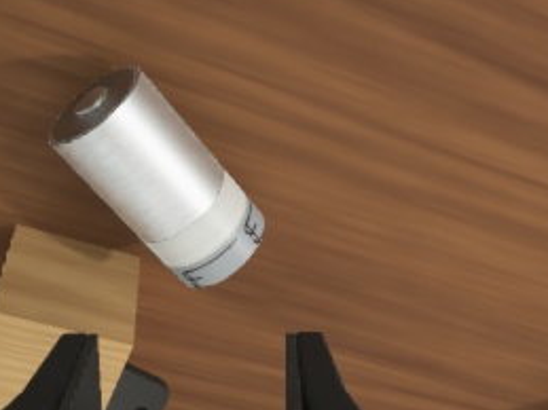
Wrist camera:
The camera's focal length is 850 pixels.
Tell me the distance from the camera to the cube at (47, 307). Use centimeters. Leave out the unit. 20.1
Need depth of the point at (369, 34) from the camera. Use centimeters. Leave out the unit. 19.8
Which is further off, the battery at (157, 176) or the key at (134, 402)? key
